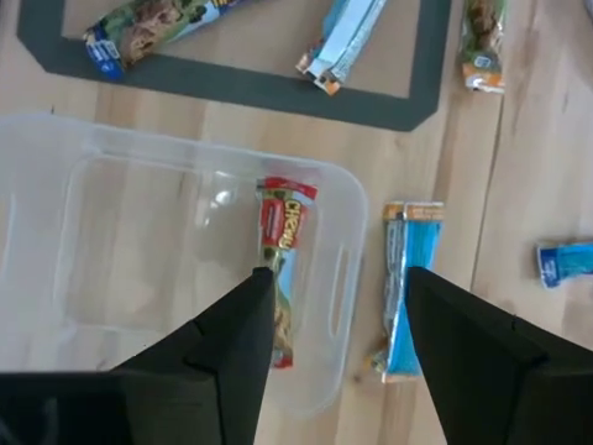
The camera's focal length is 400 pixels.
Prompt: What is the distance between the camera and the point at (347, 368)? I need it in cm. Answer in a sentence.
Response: That's 30.1 cm.

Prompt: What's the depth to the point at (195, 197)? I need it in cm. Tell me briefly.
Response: Somewhere near 28.4 cm.

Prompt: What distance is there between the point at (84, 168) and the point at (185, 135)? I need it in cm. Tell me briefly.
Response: Roughly 7.1 cm.

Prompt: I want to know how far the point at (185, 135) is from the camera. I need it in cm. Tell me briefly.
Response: Maybe 28.1 cm.

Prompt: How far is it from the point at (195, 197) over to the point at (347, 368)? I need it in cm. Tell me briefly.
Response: Roughly 16.8 cm.

